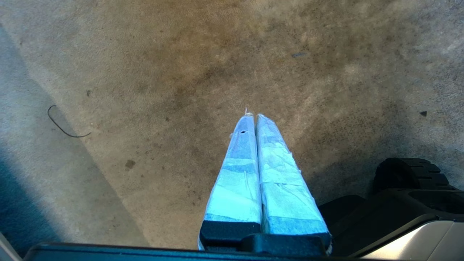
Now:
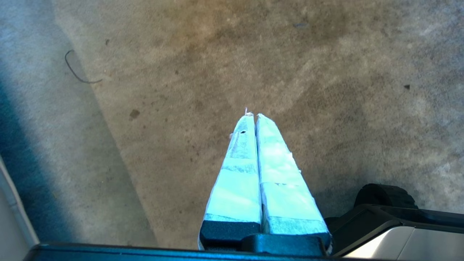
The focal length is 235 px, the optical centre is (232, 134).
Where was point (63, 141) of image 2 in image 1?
[64, 195]
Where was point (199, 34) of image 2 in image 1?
[186, 76]
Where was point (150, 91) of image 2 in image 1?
[143, 141]
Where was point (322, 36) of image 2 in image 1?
[326, 65]
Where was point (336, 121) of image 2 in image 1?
[343, 156]
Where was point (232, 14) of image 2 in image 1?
[221, 49]
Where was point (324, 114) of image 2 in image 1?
[330, 149]
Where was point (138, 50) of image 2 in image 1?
[123, 99]
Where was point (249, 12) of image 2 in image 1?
[240, 45]
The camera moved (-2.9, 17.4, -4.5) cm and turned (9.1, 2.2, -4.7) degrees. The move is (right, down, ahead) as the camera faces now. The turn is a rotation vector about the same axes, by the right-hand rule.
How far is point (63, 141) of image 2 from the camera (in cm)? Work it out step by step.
Match in image 1: (64, 195)
Lens distortion: small
Without the rotation = (64, 195) rotated by (-9.1, -2.2, 4.7) degrees = (34, 223)
Parallax in y = 223 - 141 = 82 px
Pixels from centre = 223 - 134 = 89 px
Depth = (focal length * move down - pixels from centre * move ahead) / parallax = (235 * 17.4 - 89 * (-4.5)) / 82 = (4089 - (-400.5)) / 82 = 4489.5 / 82 = 54.8 cm
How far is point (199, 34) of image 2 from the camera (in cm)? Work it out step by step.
Match in image 1: (186, 76)
Lens distortion: small
Without the rotation = (186, 76) rotated by (-9.1, -2.2, 4.7) degrees = (181, 110)
Parallax in y = 110 - 34 = 76 px
Pixels from centre = 110 - 134 = -24 px
Depth = (focal length * move down - pixels from centre * move ahead) / parallax = (235 * 17.4 - (-24) * (-4.5)) / 76 = (4089 - 108) / 76 = 3981 / 76 = 52.4 cm
